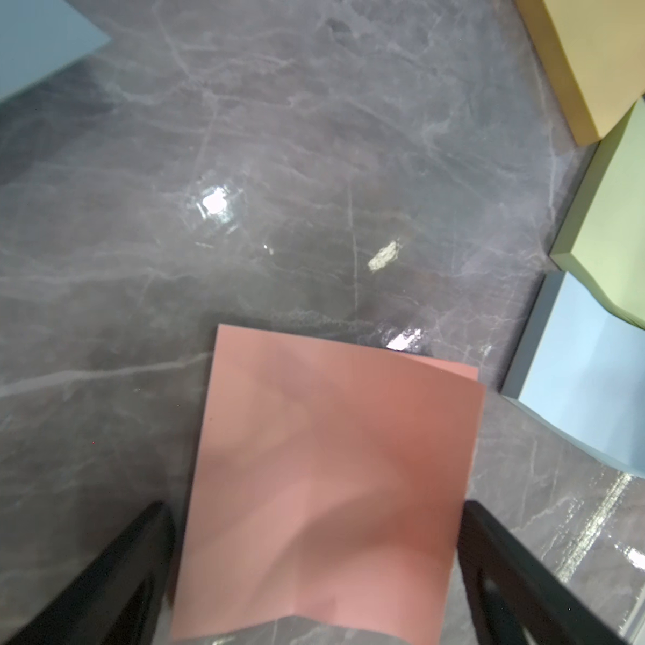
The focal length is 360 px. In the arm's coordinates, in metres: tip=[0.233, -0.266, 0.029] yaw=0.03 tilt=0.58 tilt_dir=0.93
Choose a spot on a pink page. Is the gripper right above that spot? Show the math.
Pink page: pixel (333, 468)
Spot straight below the gripper: (306, 505)
Error right in the picture ≈ 0.008 m
Error up in the picture ≈ 0.010 m
Picture right, in the arm's axes = (cos(yaw), sin(yaw)) = (cos(0.03), sin(0.03)) = (1.000, 0.030)
Picture up, in the arm's axes = (-sin(yaw), cos(yaw)) = (-0.030, 1.000)
Move = error right * picture right + error up * picture up = 0.008 * (1.000, 0.030) + 0.010 * (-0.030, 1.000) = (0.008, 0.010) m
Goal = tip + move = (0.233, -0.266) + (0.008, 0.010) = (0.241, -0.256) m
Length of the move = sqrt(0.008^2 + 0.010^2) = 0.013 m
Lined up (within 0.02 m)? 0.013 < 0.02, so yes
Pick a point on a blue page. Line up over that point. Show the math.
Blue page: pixel (620, 388)
Spot straight below the gripper: (306, 505)
Error right in the picture ≈ 0.137 m
Error up in the picture ≈ 0.021 m
Picture right, in the arm's axes = (cos(yaw), sin(yaw)) = (cos(0.03), sin(0.03)) = (1.000, 0.030)
Picture up, in the arm's axes = (-sin(yaw), cos(yaw)) = (-0.030, 1.000)
Move = error right * picture right + error up * picture up = 0.137 * (1.000, 0.030) + 0.021 * (-0.030, 1.000) = (0.136, 0.025) m
Goal = tip + move = (0.233, -0.266) + (0.136, 0.025) = (0.369, -0.241) m
Length of the move = sqrt(0.136^2 + 0.025^2) = 0.138 m
Lined up to begin with (within 0.02 m)? 0.138 >= 0.02, so no
